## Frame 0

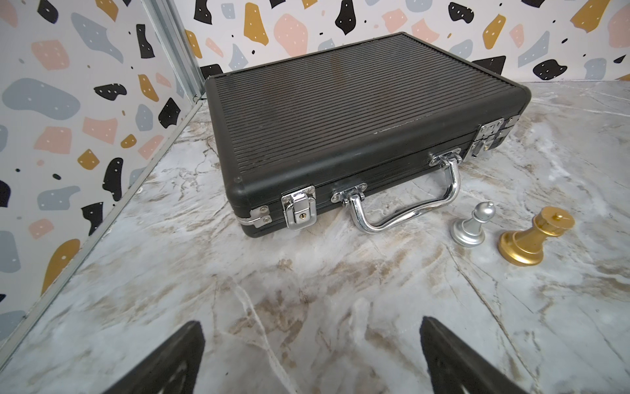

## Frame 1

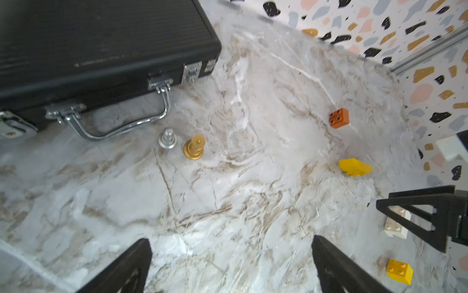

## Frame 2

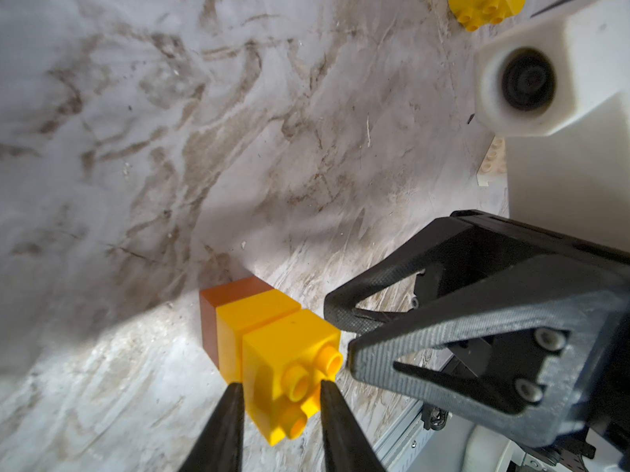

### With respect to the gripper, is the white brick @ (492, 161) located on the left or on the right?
right

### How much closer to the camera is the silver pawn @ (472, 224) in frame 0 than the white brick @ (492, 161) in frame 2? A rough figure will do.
0.12 metres

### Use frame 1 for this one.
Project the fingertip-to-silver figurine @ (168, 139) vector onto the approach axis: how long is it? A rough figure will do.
0.14 metres

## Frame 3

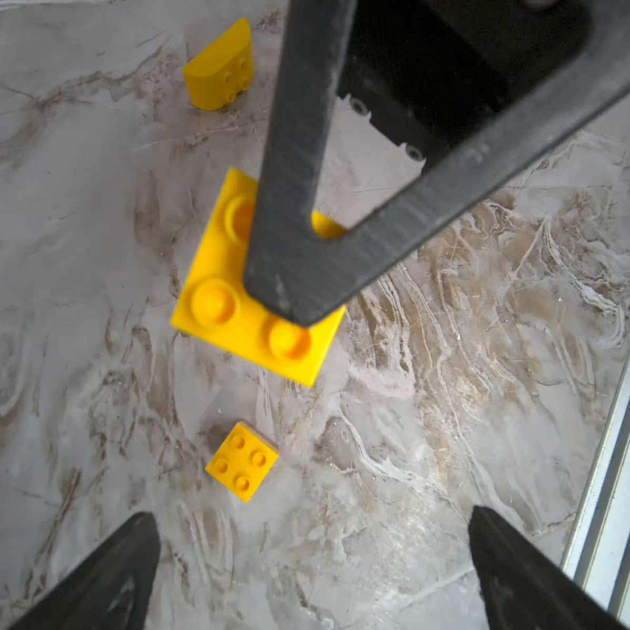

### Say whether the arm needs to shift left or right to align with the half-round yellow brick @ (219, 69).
left

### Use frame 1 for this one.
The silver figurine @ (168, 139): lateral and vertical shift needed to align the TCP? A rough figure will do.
0.09 metres left, 0.00 metres up

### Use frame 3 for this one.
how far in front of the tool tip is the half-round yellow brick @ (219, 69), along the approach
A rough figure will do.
0.25 metres

